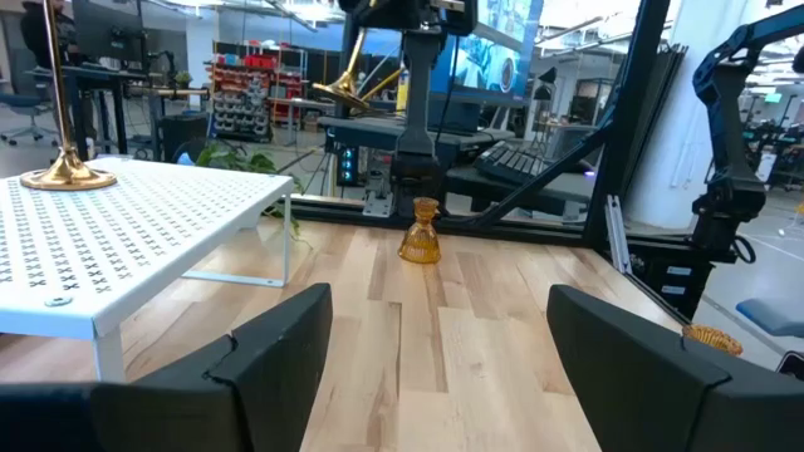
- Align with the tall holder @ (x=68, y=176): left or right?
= left
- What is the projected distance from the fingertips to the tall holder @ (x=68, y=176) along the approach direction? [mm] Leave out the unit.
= 283
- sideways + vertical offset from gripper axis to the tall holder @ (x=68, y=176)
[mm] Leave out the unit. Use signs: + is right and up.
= -335, -28
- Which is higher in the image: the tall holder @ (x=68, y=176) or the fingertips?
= the tall holder @ (x=68, y=176)
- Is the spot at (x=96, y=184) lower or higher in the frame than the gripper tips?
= higher
